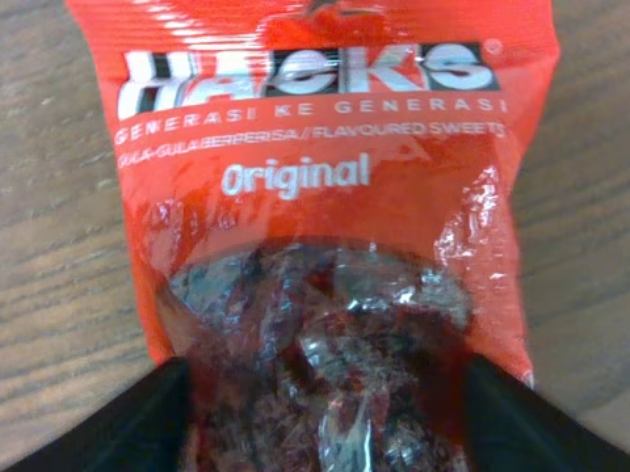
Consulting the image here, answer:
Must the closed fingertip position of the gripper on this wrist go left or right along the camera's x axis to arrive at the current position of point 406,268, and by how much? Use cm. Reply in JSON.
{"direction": "right", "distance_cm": 1.7}

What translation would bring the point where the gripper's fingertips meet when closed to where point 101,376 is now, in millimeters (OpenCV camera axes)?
(-61, 5, 25)

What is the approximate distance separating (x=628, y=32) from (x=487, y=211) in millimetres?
90

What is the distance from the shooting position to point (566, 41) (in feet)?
0.417

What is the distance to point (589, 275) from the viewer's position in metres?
0.118

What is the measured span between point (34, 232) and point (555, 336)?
153mm

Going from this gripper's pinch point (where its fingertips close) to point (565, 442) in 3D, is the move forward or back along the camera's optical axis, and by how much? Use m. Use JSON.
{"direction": "back", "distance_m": 0.034}

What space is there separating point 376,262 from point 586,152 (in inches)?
3.22

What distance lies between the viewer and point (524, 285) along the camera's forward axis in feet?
0.390

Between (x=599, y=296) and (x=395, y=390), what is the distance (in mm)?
73

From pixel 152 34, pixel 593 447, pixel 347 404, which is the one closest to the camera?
pixel 593 447

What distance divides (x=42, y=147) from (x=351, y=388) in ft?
0.380

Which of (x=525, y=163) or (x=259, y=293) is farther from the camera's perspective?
(x=525, y=163)

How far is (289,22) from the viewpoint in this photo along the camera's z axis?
102 mm

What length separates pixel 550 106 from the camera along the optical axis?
125 mm

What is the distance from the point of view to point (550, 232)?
0.120 meters

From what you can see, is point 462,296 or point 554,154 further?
point 554,154

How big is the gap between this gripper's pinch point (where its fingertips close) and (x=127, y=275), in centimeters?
6.6

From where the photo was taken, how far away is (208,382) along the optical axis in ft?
0.289

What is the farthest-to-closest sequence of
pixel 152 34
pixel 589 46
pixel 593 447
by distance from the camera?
pixel 589 46 > pixel 152 34 > pixel 593 447

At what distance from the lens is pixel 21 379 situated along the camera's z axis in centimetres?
12.1

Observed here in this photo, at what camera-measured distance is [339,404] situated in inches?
3.26

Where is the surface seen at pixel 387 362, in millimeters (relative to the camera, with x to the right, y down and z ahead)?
(14, 25, 84)

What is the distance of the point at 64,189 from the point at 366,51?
9.6cm

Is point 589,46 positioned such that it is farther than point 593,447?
Yes

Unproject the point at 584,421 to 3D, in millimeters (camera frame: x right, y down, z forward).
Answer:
(73, 50, 114)

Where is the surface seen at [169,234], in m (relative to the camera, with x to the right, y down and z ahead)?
(-0.031, 0.000, 0.091)
